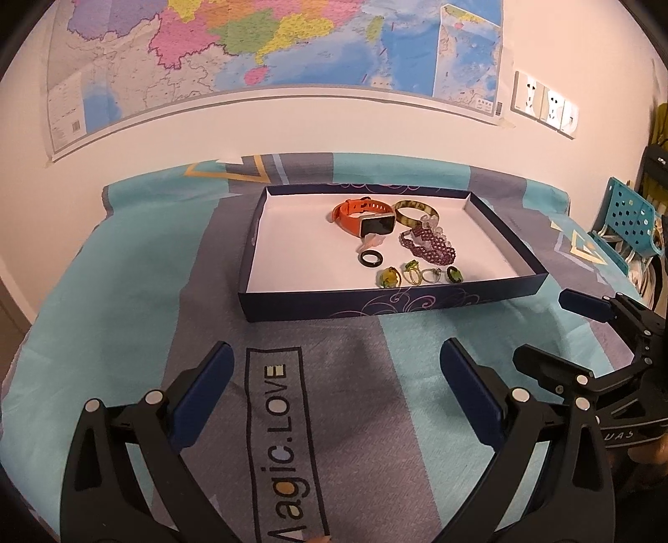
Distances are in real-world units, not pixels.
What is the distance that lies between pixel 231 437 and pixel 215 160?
0.383 meters

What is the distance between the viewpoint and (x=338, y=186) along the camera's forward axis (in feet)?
1.041

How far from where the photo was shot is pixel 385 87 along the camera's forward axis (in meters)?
0.319

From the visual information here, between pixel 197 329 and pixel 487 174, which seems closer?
pixel 197 329

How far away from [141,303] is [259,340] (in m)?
0.129

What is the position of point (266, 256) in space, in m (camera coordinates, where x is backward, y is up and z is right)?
(-0.246, 0.013, -0.068)

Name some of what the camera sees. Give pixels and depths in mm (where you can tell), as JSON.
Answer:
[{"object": "mottled green bangle", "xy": [413, 212]}, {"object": "shallow dark-blue cardboard box lid", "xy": [375, 307], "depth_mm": 192}, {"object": "purple beaded bracelet", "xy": [430, 246]}, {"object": "black ring", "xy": [370, 259]}, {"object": "orange-strapped smartwatch", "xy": [363, 217], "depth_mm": 263}]

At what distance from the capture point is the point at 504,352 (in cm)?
17.3

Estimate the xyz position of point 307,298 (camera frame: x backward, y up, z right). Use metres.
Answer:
(-0.177, -0.020, -0.020)

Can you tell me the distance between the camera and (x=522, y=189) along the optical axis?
434 mm

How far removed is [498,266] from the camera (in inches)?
10.11

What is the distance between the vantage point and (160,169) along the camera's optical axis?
0.345 m

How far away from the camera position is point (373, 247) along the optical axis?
0.265 metres

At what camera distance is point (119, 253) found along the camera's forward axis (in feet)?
0.785

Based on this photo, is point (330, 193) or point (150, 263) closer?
point (150, 263)

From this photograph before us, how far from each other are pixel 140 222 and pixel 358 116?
372mm

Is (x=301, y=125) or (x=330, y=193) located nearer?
(x=330, y=193)

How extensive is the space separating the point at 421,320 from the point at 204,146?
39.7 centimetres
